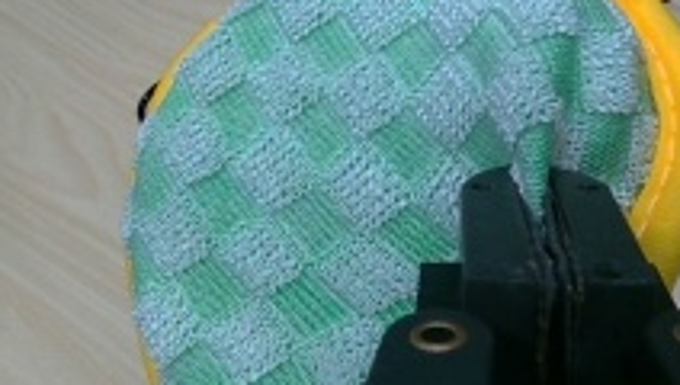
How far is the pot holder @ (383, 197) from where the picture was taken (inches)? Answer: It's 4.5 in away.
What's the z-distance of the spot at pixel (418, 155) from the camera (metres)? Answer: Its depth is about 0.114 m.
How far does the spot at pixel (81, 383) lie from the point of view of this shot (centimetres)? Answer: Estimated at 29.9 cm.
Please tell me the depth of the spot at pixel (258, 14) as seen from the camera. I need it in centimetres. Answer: Roughly 14.7 cm from the viewpoint.
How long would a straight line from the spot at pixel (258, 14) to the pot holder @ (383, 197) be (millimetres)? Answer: Somewhere around 55 mm.
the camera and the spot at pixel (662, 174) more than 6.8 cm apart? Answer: yes
